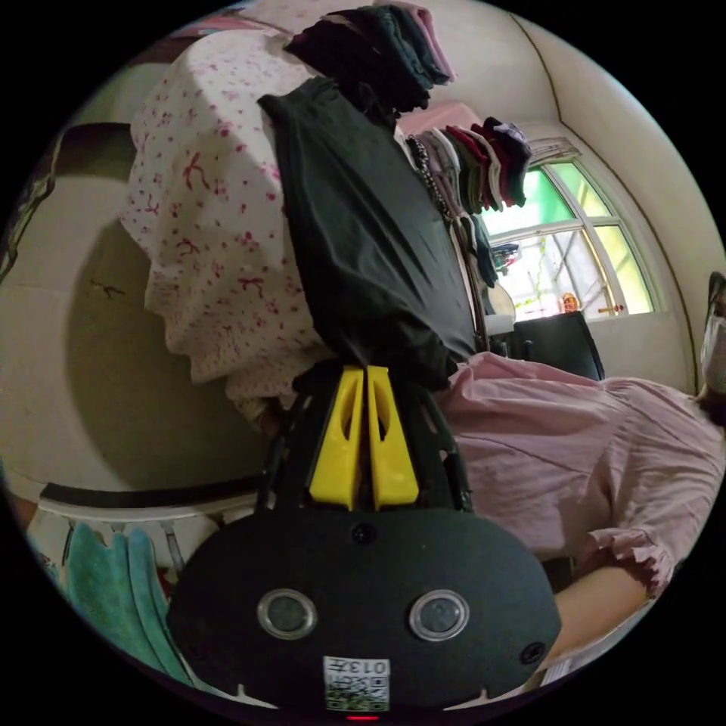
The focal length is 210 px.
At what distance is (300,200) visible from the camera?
0.12 metres

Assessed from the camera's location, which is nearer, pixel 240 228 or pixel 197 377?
pixel 240 228

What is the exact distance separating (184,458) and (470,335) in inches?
48.48

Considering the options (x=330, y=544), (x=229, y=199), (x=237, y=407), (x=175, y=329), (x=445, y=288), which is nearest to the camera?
(x=330, y=544)

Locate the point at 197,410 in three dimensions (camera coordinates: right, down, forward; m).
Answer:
(-0.717, 0.178, 0.734)

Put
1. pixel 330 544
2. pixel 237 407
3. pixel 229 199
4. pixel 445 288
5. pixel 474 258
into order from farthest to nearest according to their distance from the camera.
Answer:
pixel 474 258 > pixel 237 407 > pixel 445 288 > pixel 229 199 > pixel 330 544

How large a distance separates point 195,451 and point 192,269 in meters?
0.85

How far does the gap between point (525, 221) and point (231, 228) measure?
296.2cm

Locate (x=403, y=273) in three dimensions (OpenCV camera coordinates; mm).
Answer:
(48, -120, 251)

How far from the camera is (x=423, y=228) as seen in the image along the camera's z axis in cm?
41.9

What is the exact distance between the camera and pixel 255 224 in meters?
0.13

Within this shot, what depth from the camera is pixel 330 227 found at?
0.15 metres

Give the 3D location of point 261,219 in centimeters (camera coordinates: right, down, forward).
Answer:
(-8.1, -11.5, 13.0)

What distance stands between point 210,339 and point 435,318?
42.9 cm

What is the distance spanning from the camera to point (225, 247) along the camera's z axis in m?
0.16

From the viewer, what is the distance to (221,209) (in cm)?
12.6

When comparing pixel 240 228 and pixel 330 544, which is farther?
pixel 240 228

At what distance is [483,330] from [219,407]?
1.40 m

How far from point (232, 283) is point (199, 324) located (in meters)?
0.16

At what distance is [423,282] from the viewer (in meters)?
0.32

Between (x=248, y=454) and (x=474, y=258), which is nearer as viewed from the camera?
(x=248, y=454)

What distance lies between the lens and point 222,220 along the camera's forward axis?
0.442ft

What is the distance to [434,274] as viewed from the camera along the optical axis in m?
0.40
